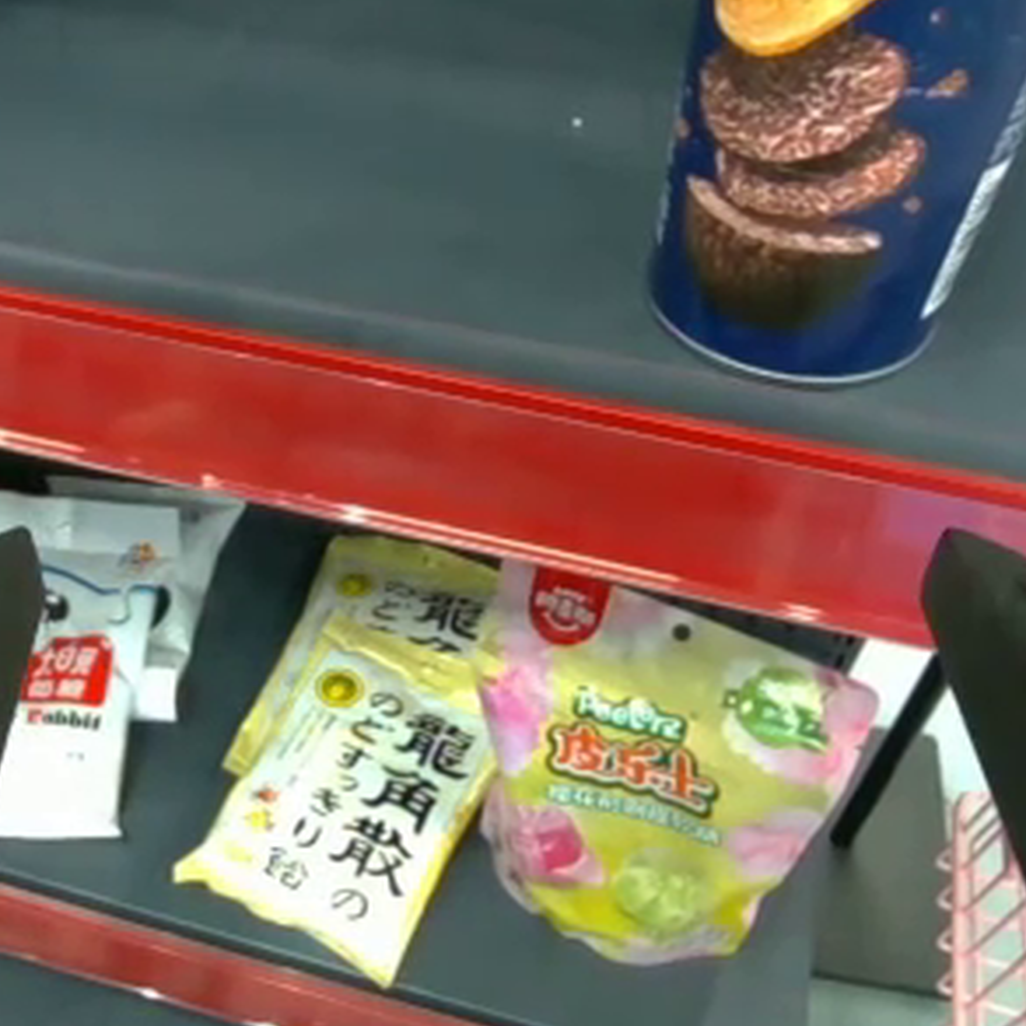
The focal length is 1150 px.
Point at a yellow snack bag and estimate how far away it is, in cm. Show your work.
Position in the image: (327, 852)
Edges: (285, 923), (424, 644)
Size in pixels = sqrt((424 - 285)^2 + (923 - 644)^2) = 312 px
Physical size ≈ 18.5 cm
Depth = focal length * physical size / size in pixels = 1150 * 18.5 / 312 = 68.2 cm
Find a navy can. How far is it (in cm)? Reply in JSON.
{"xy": [863, 78], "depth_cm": 20.7}
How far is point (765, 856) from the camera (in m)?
0.534
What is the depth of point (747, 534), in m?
0.266
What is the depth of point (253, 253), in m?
0.285
